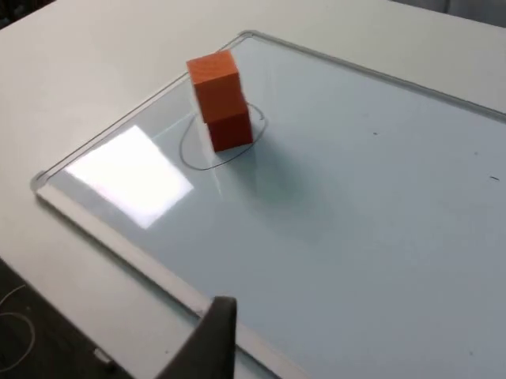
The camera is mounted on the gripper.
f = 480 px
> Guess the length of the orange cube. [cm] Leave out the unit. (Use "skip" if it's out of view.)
10.8
